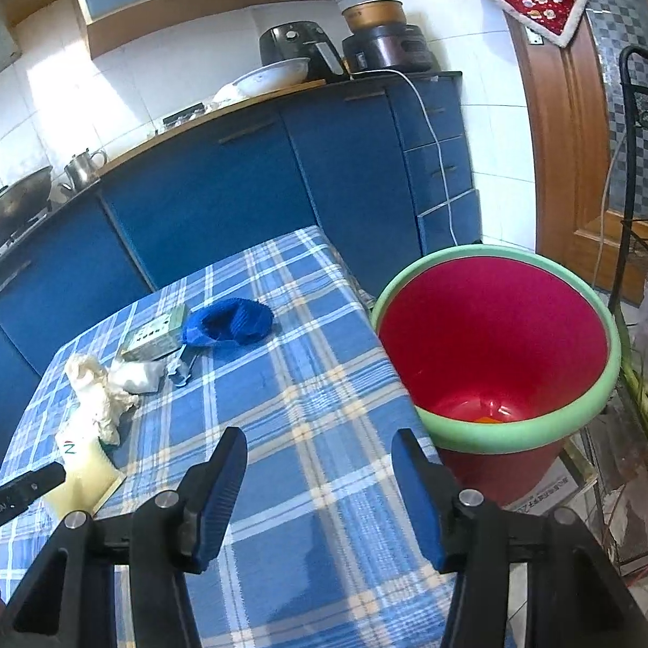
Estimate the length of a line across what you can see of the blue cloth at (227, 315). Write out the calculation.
Real span: about 4.0 cm
Edges: (226, 298), (229, 343)
Span in pixels = sqrt((229 - 226)^2 + (343 - 298)^2) = 45 px
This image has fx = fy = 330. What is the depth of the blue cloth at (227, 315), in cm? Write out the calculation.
Depth = focal length * real span / span in pixels = 330 * 4.0 / 45 = 29.3 cm
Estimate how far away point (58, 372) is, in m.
0.441
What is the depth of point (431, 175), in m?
1.009
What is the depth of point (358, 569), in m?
0.137
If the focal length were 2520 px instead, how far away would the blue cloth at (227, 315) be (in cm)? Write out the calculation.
Depth = focal length * real span / span in pixels = 2520 * 4.0 / 45 = 224.0 cm
